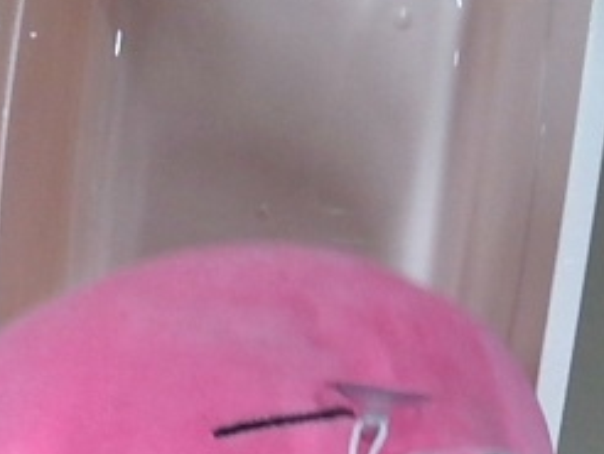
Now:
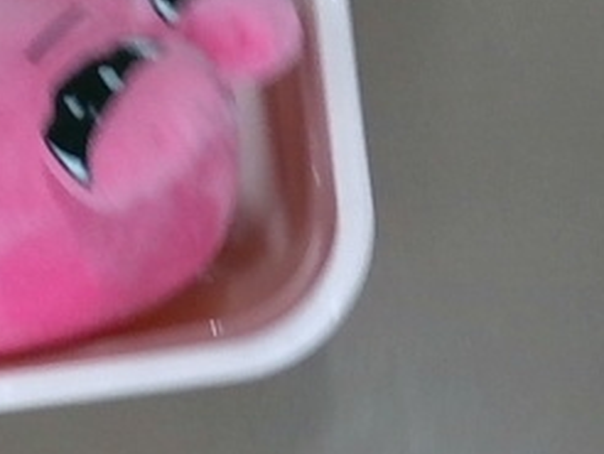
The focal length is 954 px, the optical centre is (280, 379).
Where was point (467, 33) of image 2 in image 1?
out of view
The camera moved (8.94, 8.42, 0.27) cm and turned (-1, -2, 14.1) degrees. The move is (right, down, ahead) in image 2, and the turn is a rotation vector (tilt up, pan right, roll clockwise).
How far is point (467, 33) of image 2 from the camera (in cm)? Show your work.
In image 1: out of view, so can't triangulate
Depth by eye ≈ 48.1 cm
